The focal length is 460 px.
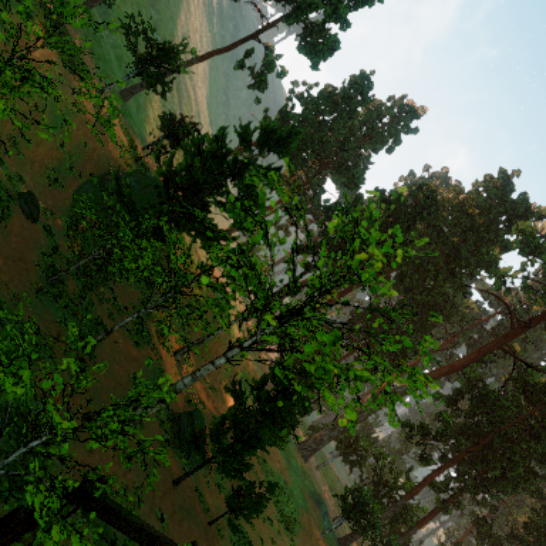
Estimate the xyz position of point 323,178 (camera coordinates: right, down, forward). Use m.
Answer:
(6.60, -12.54, 59.20)

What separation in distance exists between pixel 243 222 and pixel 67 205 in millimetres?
13361

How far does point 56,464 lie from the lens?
44.5 ft

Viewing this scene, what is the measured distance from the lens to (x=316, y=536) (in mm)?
36578

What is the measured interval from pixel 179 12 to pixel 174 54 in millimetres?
45061

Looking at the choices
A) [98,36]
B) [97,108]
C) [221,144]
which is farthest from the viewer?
[98,36]

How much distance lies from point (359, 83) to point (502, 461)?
133 ft

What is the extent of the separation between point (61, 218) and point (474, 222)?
143ft

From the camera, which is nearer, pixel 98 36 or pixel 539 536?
pixel 98 36

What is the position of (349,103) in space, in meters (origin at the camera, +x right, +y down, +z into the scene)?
(7.94, -17.88, 46.96)

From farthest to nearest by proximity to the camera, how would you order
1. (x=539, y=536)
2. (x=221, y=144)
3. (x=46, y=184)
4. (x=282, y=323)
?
(x=539, y=536) → (x=46, y=184) → (x=221, y=144) → (x=282, y=323)

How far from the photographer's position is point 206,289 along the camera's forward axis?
129 ft

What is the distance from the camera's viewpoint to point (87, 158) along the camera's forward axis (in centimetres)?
2806

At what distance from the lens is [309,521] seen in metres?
36.9

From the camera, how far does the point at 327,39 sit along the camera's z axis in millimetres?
37287

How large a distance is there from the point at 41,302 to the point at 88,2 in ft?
84.5

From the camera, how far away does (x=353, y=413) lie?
526 inches

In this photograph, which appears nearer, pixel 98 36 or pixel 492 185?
pixel 98 36

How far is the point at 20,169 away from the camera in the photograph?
24.1 meters

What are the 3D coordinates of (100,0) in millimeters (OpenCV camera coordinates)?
(-12807, -20252, 32809)

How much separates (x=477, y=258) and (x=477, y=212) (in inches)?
214

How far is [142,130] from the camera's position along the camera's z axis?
44.8 meters

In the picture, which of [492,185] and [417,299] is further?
[492,185]
